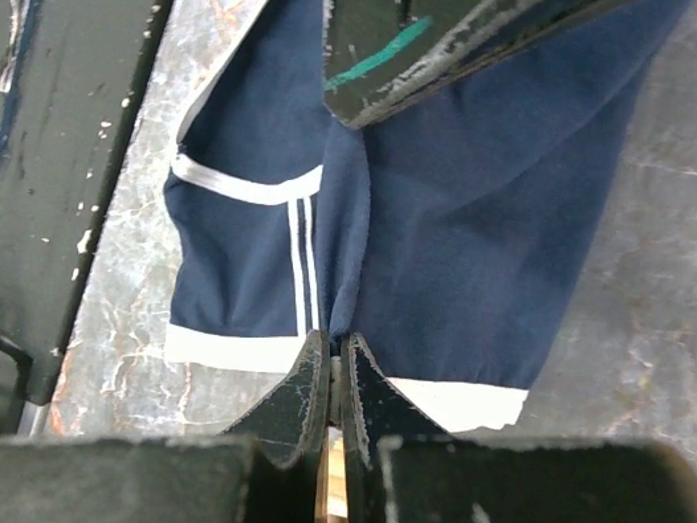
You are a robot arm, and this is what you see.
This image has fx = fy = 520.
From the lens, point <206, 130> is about 23.2 cm away.
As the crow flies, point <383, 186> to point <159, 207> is 13.2 cm.
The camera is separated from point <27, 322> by 27.1 cm.
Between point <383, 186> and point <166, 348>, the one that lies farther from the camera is point <166, 348>.
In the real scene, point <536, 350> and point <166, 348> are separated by 17.3 cm, point to point.
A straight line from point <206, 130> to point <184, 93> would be 2.1 cm long.
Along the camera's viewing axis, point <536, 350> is 19.7 cm out.
